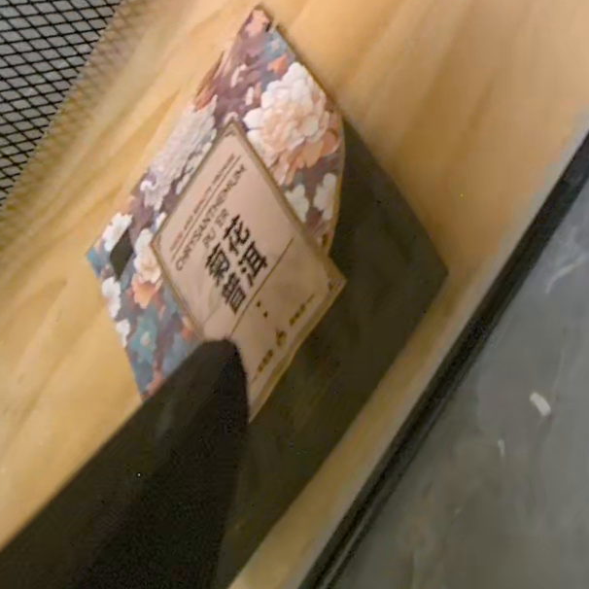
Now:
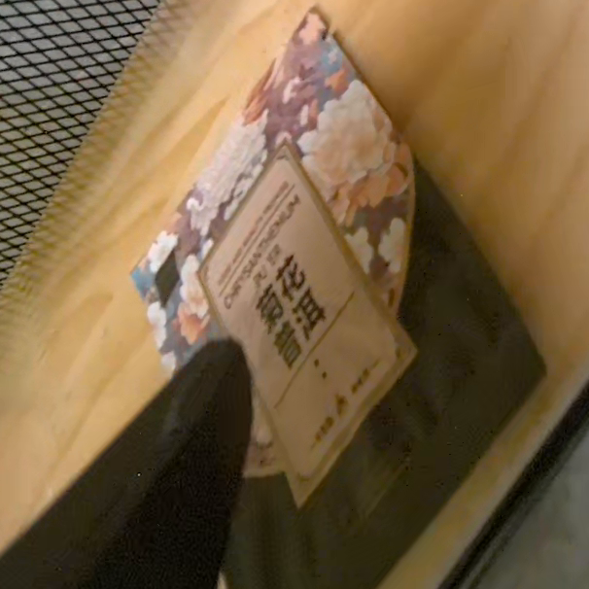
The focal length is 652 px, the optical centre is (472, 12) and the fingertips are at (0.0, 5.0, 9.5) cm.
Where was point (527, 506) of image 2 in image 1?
[440, 408]
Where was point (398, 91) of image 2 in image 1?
[330, 69]
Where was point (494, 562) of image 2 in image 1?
[412, 463]
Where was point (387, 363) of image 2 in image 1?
[320, 296]
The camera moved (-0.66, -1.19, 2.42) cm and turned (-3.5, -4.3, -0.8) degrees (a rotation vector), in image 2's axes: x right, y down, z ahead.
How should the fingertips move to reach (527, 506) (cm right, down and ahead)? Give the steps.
Match in image 1: (440, 408)
Lens distortion: small
Without the rotation = (440, 408) rotated by (3.5, 4.3, 0.8) degrees = (484, 355)
Shift in y = 355 - 506 = -151 px
Pixels from centre = 355 - 12 = 343 px
Depth = (focal length × move down - pixels from centre × move ahead) / shift = (652 × (-1.19) - 343 × 2.42) / (-151) = (-775.88 - 830.06) / (-151) = -1605.94 / (-151) = 10.6 cm
Right of the camera ≈ 0.9 cm
Down from the camera ≈ 7.5 cm
Offset = (right, down, depth) - fingertips = (0.9, 7.5, 10.6) - (0.0, 5.0, 9.5) = (0.9, 2.5, 1.1) cm
Would the fingertips close on that exact spot? no
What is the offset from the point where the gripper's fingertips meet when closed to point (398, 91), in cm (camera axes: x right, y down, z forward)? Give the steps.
Match in image 1: (330, 69)
Lens distortion: small
Without the rotation = (330, 69) rotated by (3.5, 4.3, 0.8) degrees = (380, 27)
Shift in y = 27 - 91 = -64 px
Pixels from centre = 27 - 12 = 15 px
Depth = (focal length × move down - pixels from centre × move ahead) / shift = (652 × (-1.19) - 15 × 2.42) / (-64) = (-775.88 - 36.3) / (-64) = -812.18 / (-64) = 12.7 cm
Right of the camera = (x - centre x) × depth / focal length = (398 - 472) × 12.7 / 652 = -1.4 cm
Down from the camera = (y - centre y) × depth / focal length = (91 - 12) × 12.7 / 652 = 1.5 cm
Offset = (right, down, depth) - fingertips = (-1.4, 1.5, 12.7) - (0.0, 5.0, 9.5) = (-1.4, -3.5, 3.2) cm
Would the fingertips close on that exact spot? no
